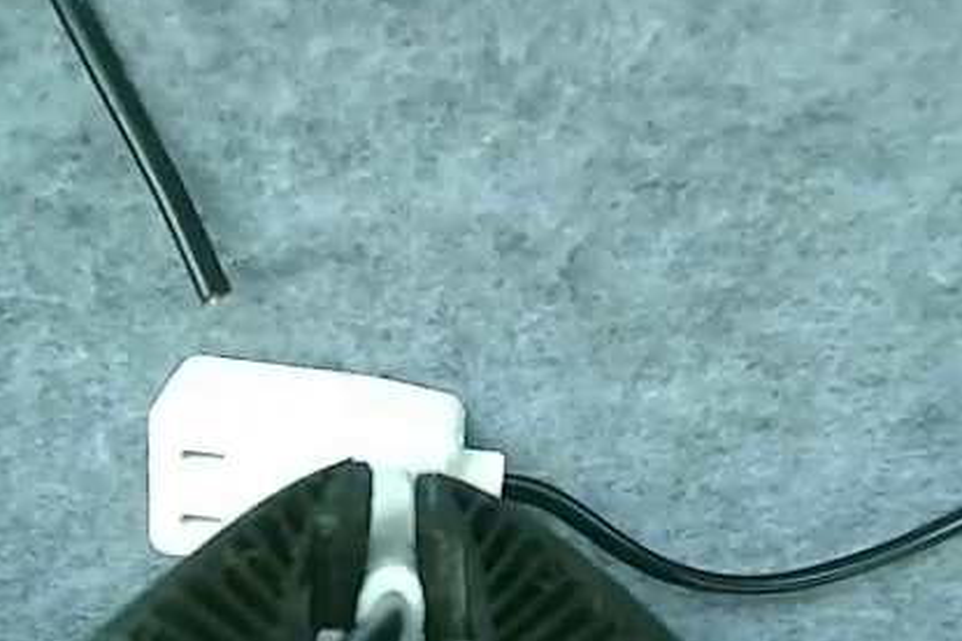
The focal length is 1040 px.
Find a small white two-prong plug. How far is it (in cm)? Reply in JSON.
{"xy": [379, 593], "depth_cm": 11.7}
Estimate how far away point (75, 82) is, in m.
0.160
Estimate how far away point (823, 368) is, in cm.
17.1
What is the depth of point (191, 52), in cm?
15.8
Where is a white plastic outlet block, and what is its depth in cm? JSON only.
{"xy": [284, 433], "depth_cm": 16.5}
